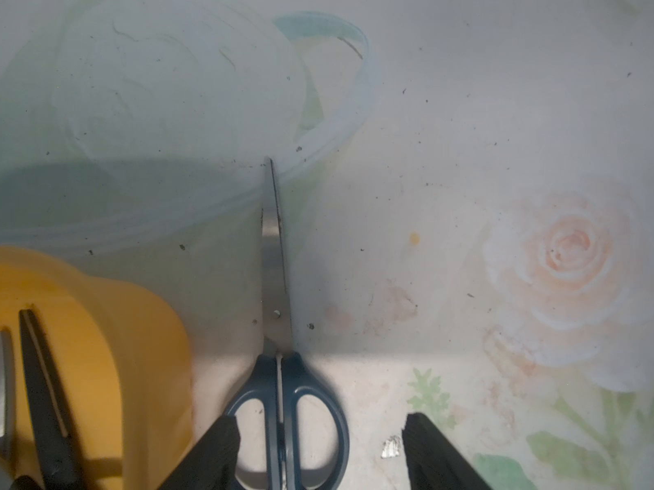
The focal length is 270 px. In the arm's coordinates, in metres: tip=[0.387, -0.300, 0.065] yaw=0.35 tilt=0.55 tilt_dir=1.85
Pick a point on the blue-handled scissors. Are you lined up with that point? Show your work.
Blue-handled scissors: at (297, 383)
Spot straight below the gripper: (317, 369)
Offset right in the picture ~ -0.010 m
Offset up in the picture ~ -0.007 m
Picture right, in the arm's axes = (cos(yaw), sin(yaw)) = (cos(0.35), sin(0.35)) = (0.939, 0.343)
Picture up, in the arm's axes = (-sin(yaw), cos(yaw)) = (-0.343, 0.939)
Move = offset right * picture right + offset up * picture up = -0.010 * (0.939, 0.343) + (-0.007) * (-0.343, 0.939) = (-0.007, -0.010) m
Goal = tip + move = (0.387, -0.300) + (-0.007, -0.010) = (0.380, -0.310) m
Distance to move = sqrt((-0.007)**2 + (-0.010)**2) = 0.012 m
Lined up (within 0.02 m)? 0.012 < 0.02, so yes
